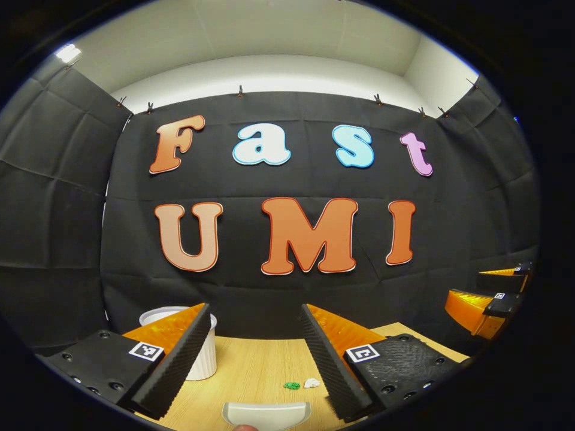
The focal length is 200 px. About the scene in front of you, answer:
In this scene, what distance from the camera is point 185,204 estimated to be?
0.673 meters

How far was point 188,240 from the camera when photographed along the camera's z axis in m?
0.643

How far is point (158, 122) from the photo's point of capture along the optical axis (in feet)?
2.477

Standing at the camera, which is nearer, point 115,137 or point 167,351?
point 167,351

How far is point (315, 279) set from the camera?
660 millimetres

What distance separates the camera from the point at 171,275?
1.984ft

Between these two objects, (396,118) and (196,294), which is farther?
(396,118)

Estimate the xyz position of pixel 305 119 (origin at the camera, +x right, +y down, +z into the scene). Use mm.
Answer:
(106, -518, 811)

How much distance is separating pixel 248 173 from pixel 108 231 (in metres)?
0.712

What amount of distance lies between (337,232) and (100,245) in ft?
3.403

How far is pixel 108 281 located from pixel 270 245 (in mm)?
761

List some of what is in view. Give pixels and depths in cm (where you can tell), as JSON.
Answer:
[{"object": "table", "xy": [255, 366]}, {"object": "bin", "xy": [205, 353], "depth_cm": 35.5}, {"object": "dustpan", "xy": [266, 413]}]

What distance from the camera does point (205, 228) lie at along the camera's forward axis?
65.3cm

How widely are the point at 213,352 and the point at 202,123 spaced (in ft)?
3.504

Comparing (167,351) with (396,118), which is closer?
(167,351)

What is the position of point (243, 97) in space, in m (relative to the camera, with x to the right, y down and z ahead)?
(-0.202, -0.719, 0.827)

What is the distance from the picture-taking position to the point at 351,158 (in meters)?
0.771

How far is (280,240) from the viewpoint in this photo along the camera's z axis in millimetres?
662
